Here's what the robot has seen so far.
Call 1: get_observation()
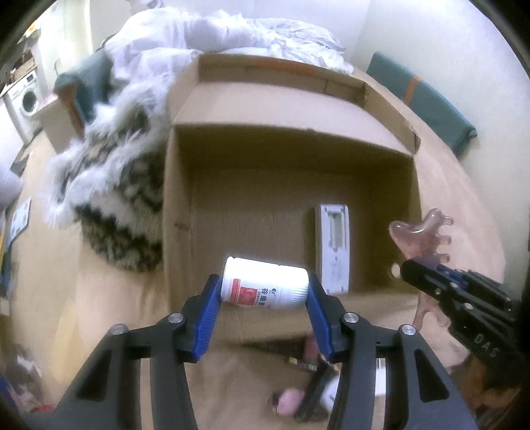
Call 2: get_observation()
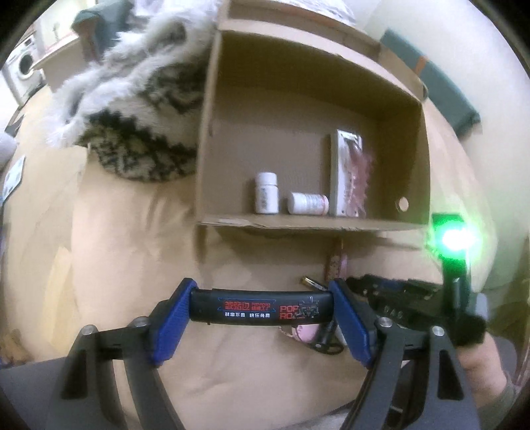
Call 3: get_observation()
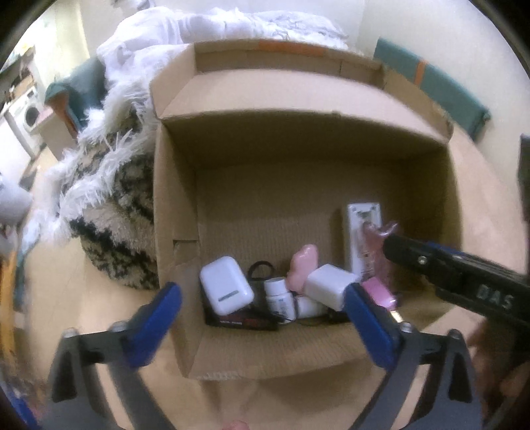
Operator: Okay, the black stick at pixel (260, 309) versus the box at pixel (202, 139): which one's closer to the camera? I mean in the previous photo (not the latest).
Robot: the black stick
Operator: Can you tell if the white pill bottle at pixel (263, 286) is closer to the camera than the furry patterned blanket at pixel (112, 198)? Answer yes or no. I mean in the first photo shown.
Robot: yes
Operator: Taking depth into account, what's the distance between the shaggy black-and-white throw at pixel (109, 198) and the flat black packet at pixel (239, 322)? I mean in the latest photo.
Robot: 187 millimeters
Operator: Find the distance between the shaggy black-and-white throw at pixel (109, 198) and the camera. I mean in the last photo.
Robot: 169 millimeters
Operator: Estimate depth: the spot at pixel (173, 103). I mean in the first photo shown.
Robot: 150 millimeters
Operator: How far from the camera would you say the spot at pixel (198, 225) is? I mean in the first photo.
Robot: 247 millimeters
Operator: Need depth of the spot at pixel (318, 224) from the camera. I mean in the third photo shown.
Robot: 225 millimeters
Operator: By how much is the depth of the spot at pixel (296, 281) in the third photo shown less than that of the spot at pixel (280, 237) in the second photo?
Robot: 48 millimeters
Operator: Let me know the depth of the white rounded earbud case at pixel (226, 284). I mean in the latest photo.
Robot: 187 millimeters
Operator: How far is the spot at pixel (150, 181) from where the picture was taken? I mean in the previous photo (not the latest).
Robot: 226 millimeters
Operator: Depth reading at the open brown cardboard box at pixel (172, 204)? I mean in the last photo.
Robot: 137 millimeters
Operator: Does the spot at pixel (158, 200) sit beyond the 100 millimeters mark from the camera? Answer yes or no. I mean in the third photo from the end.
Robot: yes
